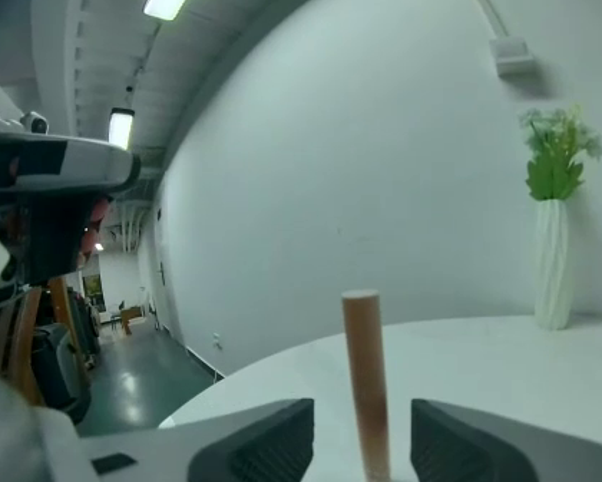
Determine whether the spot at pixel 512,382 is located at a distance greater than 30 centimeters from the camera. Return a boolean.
false
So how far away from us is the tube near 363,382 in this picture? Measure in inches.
3.1 inches
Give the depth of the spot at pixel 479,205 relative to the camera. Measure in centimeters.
35.7 centimeters
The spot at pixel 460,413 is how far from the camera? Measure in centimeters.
5.5 centimeters
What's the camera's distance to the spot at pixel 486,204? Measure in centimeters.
34.6 centimeters
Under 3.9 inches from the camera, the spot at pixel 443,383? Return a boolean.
false
